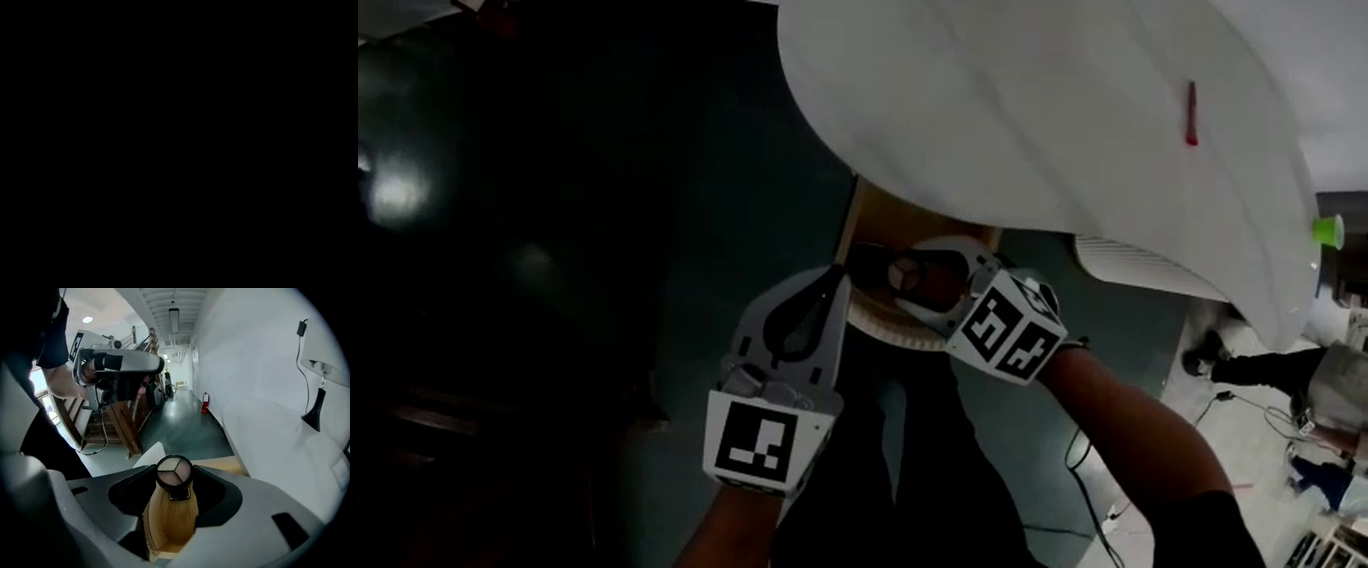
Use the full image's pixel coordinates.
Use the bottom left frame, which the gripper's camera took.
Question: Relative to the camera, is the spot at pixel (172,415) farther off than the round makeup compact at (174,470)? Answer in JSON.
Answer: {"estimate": true}

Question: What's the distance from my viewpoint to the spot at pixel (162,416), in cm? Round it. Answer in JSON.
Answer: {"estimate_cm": 190}

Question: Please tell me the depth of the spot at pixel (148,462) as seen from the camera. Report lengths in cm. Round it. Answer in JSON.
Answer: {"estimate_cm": 16}

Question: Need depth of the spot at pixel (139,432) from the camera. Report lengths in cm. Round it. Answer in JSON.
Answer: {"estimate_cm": 130}

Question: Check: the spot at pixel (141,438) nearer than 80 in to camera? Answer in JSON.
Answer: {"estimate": true}

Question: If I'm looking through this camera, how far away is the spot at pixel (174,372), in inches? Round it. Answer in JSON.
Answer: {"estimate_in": 156}

